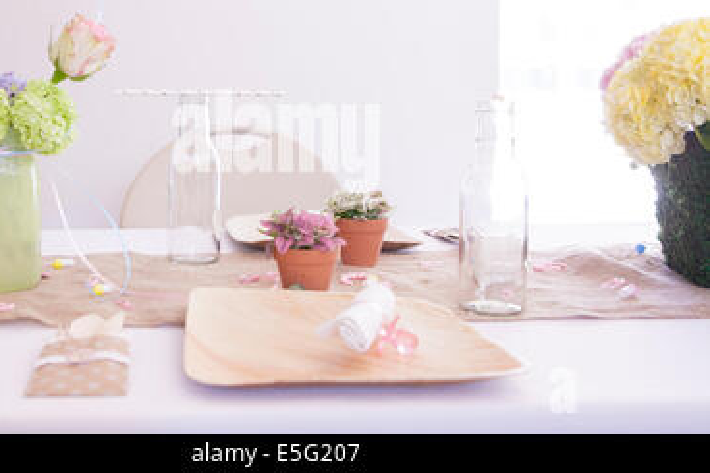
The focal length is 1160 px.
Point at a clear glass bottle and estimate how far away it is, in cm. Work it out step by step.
Location: (492, 219)
Endpoints: (492, 313), (494, 99)
Size in pixels = sqrt((494 - 492)^2 + (313 - 99)^2) = 214 px
Real size: about 20.4 cm
Depth = focal length * real size / size in pixels = 1160 * 20.4 / 214 = 110.6 cm
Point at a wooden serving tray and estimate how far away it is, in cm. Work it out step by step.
Location: (313, 358)
Endpoints: (186, 331), (521, 365)
Size in pixels = sqrt((521 - 186)^2 + (365 - 331)^2) = 337 px
Real size: about 27.2 cm
Depth = focal length * real size / size in pixels = 1160 * 27.2 / 337 = 93.6 cm
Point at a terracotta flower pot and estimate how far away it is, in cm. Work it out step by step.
Location: (307, 267)
Endpoints: (276, 263), (332, 269)
Size in pixels = sqrt((332 - 276)^2 + (269 - 263)^2) = 56 px
Real size: about 5.4 cm
Depth = focal length * real size / size in pixels = 1160 * 5.4 / 56 = 111.9 cm
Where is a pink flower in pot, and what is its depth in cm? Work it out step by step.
Location: (303, 248)
Endpoints: (286, 211), (325, 288)
Size in pixels = sqrt((325 - 286)^2 + (288 - 211)^2) = 86 px
Real size: about 8.3 cm
Depth = focal length * real size / size in pixels = 1160 * 8.3 / 86 = 112.0 cm
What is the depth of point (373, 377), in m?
0.87
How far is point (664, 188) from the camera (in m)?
1.21
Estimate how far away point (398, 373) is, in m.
0.88
